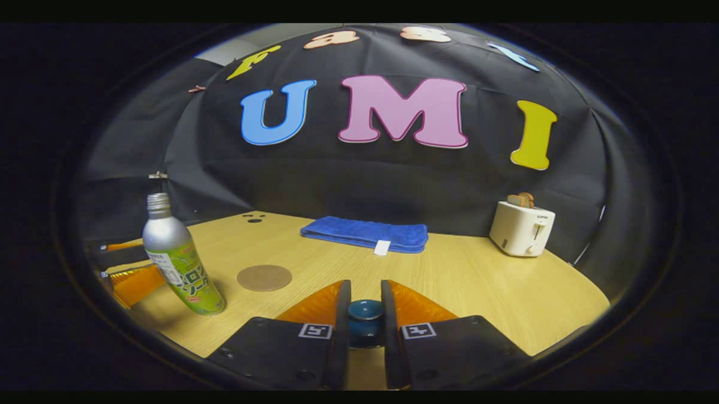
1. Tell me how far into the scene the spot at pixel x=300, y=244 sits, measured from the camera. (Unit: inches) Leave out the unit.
16.5
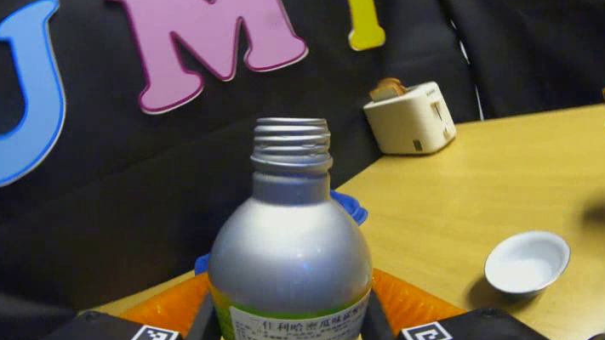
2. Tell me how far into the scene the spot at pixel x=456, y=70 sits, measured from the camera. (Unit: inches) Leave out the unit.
29.4
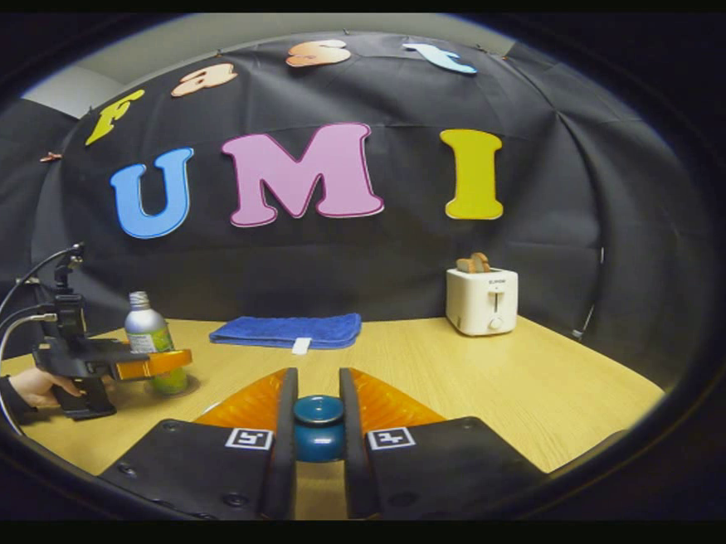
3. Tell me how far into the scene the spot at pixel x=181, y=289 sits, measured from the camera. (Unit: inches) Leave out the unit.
22.8
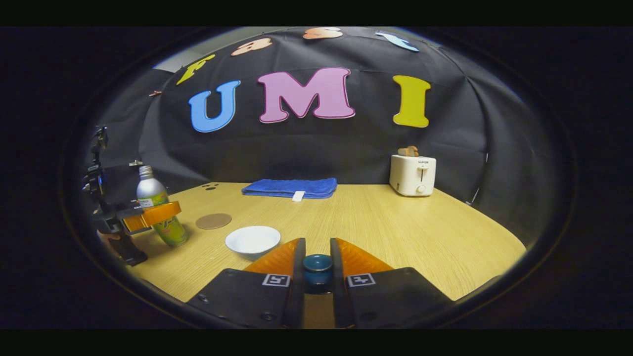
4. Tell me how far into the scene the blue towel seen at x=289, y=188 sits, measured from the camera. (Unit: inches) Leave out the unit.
21.0
